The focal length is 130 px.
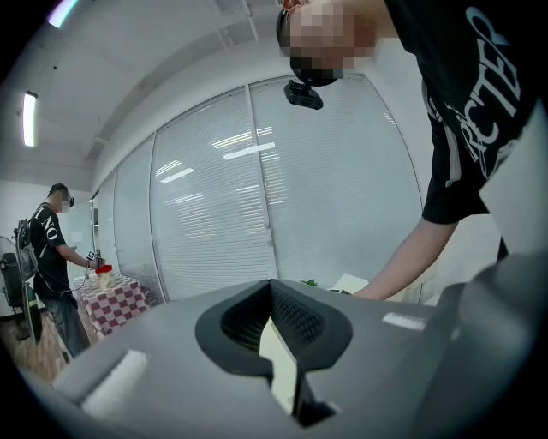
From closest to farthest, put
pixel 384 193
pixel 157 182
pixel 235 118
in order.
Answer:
pixel 384 193, pixel 235 118, pixel 157 182

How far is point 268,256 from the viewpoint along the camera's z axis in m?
0.76

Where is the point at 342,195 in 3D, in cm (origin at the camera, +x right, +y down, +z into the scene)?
(40.6, -14.2, 70.7)

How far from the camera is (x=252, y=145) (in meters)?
0.79

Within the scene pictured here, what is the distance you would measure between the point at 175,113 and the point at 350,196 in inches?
67.78

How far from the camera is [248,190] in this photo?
0.79 meters

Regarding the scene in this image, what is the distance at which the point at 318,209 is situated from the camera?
0.73 metres

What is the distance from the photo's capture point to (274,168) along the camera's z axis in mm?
775

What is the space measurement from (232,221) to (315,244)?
20.90 inches

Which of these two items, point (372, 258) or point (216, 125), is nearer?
point (372, 258)

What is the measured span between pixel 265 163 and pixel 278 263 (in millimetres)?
633

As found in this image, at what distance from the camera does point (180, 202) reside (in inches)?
34.31

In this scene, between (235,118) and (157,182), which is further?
(157,182)

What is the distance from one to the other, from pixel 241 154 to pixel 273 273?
2.606ft

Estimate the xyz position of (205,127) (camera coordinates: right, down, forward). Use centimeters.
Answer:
(-56.8, -76.1, 86.5)

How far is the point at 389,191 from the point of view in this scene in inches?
25.77

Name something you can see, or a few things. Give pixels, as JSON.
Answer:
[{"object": "person", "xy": [51, 258]}]

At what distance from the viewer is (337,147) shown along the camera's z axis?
71.5 cm
